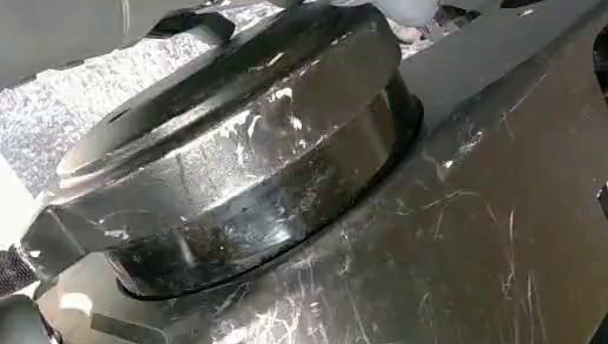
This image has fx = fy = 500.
At what distance from the camera does point (125,251) appear? In millimeters, please. Roughly is fine.
I'd estimate 171 mm.
Is the camera closer to point (411,180) than to point (26,139)?
yes
What distance separates point (305,262) from the camera? In millimeters, please. Roughly is fine.
155 mm or so.
Let me know the depth of point (59,231). In millimeters, please. Roughly is fine.
Point (59,231) sits about 167 mm away.
Has point (304,120) got more than 80 mm of space between it and the camera?
yes
